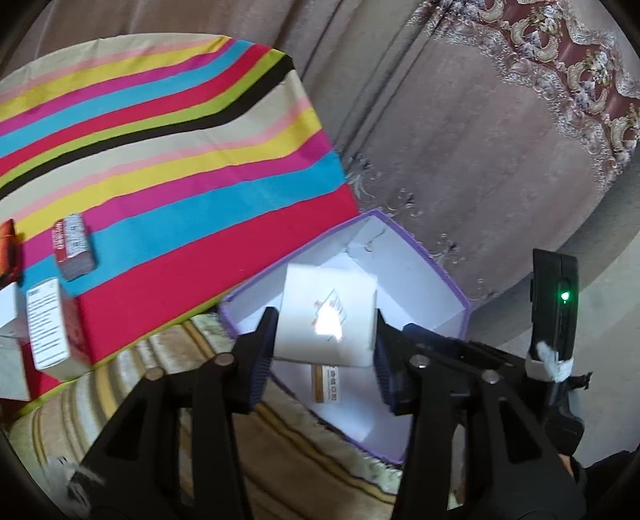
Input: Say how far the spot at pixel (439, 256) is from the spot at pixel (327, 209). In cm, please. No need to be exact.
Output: 77 cm
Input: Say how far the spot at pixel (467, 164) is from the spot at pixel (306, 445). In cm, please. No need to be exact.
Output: 97 cm
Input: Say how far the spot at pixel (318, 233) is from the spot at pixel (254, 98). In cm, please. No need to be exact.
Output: 31 cm
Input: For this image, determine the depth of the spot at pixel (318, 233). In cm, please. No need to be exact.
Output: The camera is 32 cm from the spot at pixel (318, 233).
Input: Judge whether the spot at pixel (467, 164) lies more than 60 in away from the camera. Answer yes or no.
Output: no
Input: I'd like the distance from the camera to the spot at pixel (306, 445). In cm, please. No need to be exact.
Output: The depth is 12 cm.
